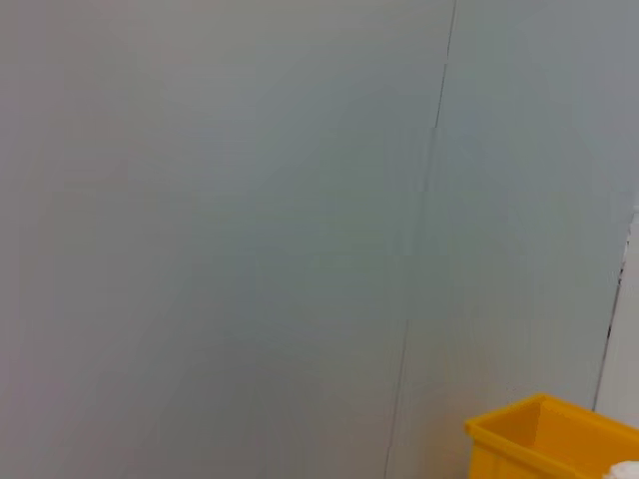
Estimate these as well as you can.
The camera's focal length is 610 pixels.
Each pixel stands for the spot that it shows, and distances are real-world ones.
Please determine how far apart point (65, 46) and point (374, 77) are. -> About 22.6 cm.
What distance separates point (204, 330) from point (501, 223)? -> The distance is about 33.4 cm.
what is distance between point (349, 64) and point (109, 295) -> approx 23.3 cm
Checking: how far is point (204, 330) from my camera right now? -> Point (204, 330) sits about 41.0 cm away.
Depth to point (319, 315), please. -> That's 47.4 cm.
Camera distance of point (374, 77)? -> It's about 46.2 cm away.
